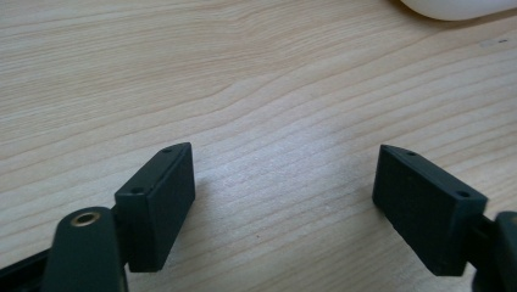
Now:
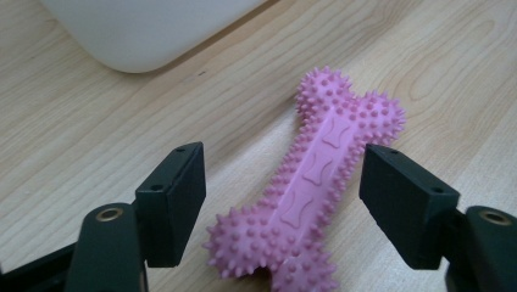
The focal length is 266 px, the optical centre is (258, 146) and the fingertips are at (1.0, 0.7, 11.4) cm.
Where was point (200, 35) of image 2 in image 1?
out of view
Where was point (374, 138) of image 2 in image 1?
out of view
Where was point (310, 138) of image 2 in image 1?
out of view
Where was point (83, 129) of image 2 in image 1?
[368, 55]
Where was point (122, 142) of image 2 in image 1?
[414, 80]
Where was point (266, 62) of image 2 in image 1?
out of view
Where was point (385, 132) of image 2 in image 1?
out of view
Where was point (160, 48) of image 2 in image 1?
out of view
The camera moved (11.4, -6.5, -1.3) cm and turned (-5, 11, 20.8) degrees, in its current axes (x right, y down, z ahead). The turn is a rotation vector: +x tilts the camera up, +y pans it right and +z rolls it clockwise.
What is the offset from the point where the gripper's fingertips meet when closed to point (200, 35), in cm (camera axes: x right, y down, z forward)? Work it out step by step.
In image 1: out of view, so can't triangulate
Depth by eye: about 16.9 cm
Right of the camera = (x - centre x) * depth / focal length = (200 - 258) * 16.9 / 266 = -3.7 cm
Down from the camera = (y - centre y) * depth / focal length = (35 - 146) * 16.9 / 266 = -7.1 cm
Offset = (right, down, depth) - fingertips = (-3.7, -7.1, 16.9) - (1.0, 0.7, 11.4) = (-4.7, -7.8, 5.5) cm
Between the fingers? no
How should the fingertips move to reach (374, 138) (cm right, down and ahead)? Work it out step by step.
In image 1: out of view, so can't triangulate
Depth by eye: about 13.2 cm
Right of the camera = (x - centre x) * depth / focal length = (374 - 258) * 13.2 / 266 = 5.8 cm
Down from the camera = (y - centre y) * depth / focal length = (138 - 146) * 13.2 / 266 = -0.4 cm
Offset = (right, down, depth) - fingertips = (5.8, -0.4, 13.2) - (1.0, 0.7, 11.4) = (4.8, -1.1, 1.8) cm
Between the fingers? no
